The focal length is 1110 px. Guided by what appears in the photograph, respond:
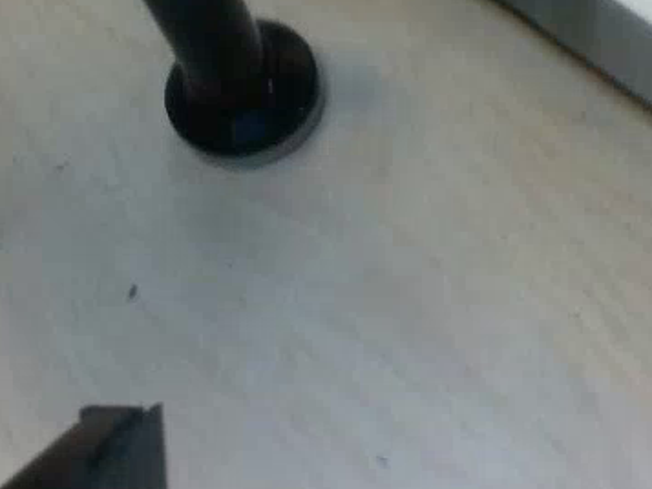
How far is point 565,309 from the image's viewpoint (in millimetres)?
309

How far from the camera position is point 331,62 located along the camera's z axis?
36.7cm

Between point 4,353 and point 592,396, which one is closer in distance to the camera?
point 592,396

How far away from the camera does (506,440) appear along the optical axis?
0.974 feet

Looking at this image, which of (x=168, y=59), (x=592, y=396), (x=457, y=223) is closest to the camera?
(x=592, y=396)

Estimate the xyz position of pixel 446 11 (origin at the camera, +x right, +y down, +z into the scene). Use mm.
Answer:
(40, -77, 365)

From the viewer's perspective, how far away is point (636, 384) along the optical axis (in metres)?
0.29

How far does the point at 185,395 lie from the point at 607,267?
0.13 metres

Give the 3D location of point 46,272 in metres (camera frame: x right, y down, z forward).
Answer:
(-0.085, 0.009, 0.356)

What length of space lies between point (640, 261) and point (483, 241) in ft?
0.15

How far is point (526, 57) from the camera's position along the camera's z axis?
0.35 m

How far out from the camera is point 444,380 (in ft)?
1.01

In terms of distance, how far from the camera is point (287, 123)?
34.9 centimetres

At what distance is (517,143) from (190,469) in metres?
0.14

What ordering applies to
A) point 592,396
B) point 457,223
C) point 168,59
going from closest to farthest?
point 592,396 < point 457,223 < point 168,59

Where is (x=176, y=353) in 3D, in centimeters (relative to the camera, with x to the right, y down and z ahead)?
(-4.3, 3.2, 33.2)

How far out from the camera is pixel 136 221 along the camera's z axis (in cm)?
35.7

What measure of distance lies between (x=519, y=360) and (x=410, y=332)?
33 mm

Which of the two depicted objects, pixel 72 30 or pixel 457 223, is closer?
pixel 457 223

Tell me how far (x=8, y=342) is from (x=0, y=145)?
0.07 m

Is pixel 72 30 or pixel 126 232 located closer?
pixel 126 232

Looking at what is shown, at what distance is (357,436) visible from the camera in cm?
30.8

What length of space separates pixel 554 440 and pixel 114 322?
136 mm
